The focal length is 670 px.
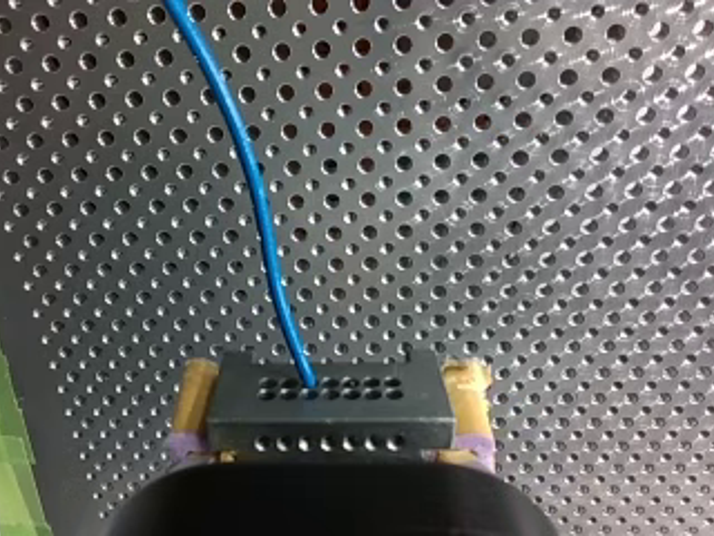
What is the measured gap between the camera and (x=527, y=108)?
34.7 centimetres

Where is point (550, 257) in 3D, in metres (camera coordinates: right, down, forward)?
(0.110, -0.006, 0.390)

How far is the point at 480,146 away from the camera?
1.172 feet

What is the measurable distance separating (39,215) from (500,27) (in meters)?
0.27

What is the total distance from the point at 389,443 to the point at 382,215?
27.7 centimetres

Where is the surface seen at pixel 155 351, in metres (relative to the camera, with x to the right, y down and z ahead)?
(-0.131, 0.054, 0.430)

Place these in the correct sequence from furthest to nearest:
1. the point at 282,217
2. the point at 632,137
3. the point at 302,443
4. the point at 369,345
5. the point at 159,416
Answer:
the point at 159,416 > the point at 369,345 > the point at 282,217 > the point at 632,137 > the point at 302,443

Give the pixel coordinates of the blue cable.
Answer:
[257,190]

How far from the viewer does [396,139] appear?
0.36 m

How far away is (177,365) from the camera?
43.3 centimetres

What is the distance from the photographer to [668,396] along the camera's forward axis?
434 mm

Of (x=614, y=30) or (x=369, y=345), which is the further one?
(x=369, y=345)

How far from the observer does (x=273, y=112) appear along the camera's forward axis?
0.35 m

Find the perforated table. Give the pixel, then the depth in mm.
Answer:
(574, 224), 376 mm

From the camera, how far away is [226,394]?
0.12 meters

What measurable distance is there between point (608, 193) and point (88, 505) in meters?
0.42

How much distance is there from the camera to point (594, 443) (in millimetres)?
450

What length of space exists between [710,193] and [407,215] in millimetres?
159

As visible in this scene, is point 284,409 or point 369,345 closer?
point 284,409
